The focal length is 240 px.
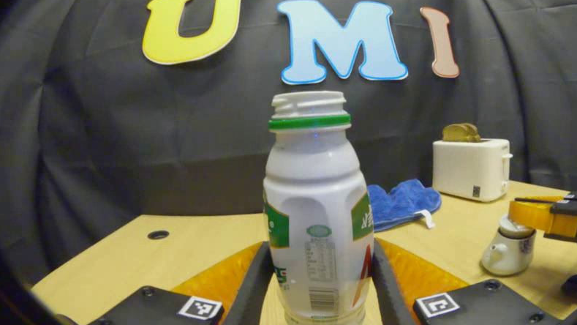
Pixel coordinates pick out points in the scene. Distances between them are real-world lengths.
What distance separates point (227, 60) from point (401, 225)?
655 millimetres

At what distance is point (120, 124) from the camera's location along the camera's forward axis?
0.589 meters

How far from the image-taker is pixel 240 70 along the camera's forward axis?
592mm

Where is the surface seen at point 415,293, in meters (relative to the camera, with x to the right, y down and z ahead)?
(0.050, 0.064, 0.072)

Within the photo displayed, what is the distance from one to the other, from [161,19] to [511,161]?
147.1cm

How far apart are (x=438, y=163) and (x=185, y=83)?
2.596ft

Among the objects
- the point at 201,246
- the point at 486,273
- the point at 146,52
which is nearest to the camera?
the point at 486,273

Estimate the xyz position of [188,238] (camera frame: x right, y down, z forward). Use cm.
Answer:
(-23.6, 20.4, 48.5)

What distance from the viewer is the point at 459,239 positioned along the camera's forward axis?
1.069 ft

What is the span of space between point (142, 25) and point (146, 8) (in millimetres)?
92

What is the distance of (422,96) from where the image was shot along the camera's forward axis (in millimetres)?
614

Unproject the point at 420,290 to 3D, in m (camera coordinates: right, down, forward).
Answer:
(0.053, 0.064, 0.074)

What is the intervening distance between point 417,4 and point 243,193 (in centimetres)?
95.8

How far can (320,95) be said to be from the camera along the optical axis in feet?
0.307

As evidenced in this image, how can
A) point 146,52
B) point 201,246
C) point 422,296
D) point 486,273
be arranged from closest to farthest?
point 422,296, point 486,273, point 201,246, point 146,52

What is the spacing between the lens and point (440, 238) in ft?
1.157

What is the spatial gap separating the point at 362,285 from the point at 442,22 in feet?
3.191

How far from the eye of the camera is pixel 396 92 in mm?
610

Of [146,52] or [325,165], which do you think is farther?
[146,52]

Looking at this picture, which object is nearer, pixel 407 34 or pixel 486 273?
pixel 486 273

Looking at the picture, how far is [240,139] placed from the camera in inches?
24.11

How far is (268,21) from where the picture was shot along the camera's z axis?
576 mm
